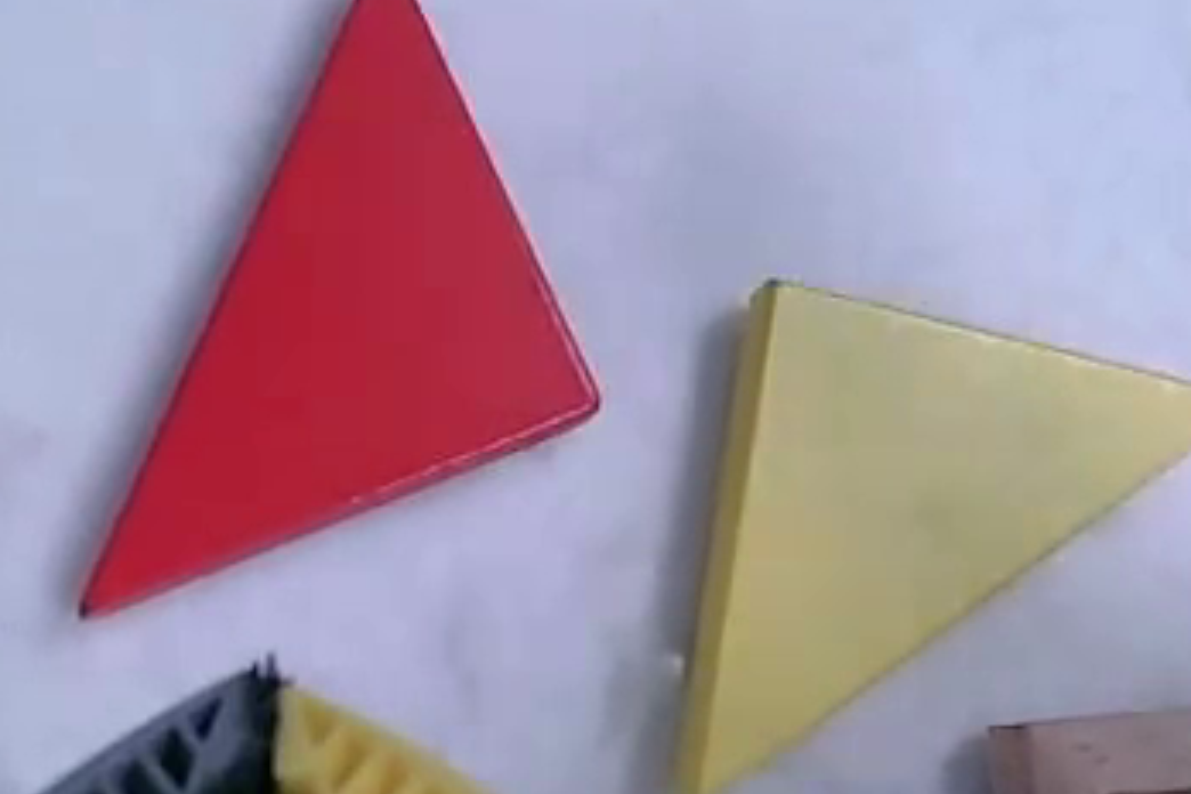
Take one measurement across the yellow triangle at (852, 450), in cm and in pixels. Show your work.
Physical size: about 4.5 cm
Endpoints: (750, 311), (971, 612)
Apparent size = sqrt((971 - 750)^2 + (612 - 311)^2) = 373 px
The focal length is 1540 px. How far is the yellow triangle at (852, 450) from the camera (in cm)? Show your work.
Distance from the camera = focal length * physical size / apparent size = 1540 * 4.5 / 373 = 18.6 cm
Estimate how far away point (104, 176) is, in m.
0.192
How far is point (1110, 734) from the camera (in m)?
0.187
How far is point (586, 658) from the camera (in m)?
0.187
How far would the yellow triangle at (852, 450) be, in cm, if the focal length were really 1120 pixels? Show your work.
Distance from the camera = focal length * physical size / apparent size = 1120 * 4.5 / 373 = 13.5 cm
